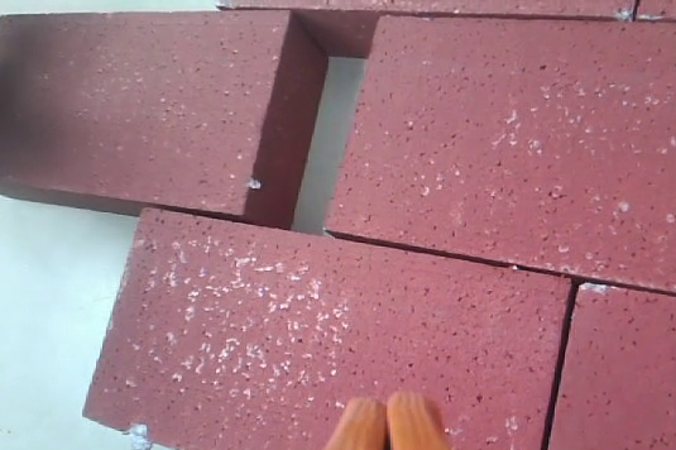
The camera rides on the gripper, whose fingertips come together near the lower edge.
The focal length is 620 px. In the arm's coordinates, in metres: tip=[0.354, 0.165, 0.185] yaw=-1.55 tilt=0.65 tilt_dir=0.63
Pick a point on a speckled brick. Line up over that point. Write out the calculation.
Speckled brick: at (247, 329)
Where the gripper would land: (529, 410)
Offset right in the image ~ -0.141 m
Offset up in the image ~ 0.035 m
Image right, in the arm's axes = (cos(yaw), sin(yaw)) = (cos(-1.55), sin(-1.55)) = (0.021, -1.000)
Image up, in the arm's axes = (-sin(yaw), cos(yaw)) = (1.000, 0.021)
Move = offset right * image right + offset up * image up = -0.141 * (0.021, -1.000) + 0.035 * (1.000, 0.021) = (0.032, 0.142) m
New position = tip + move = (0.354, 0.165) + (0.032, 0.142) = (0.386, 0.307) m
Distance to move = sqrt(0.032**2 + 0.142**2) = 0.146 m
Lined up before the move (within 0.02 m)? 0.146 >= 0.02, so no
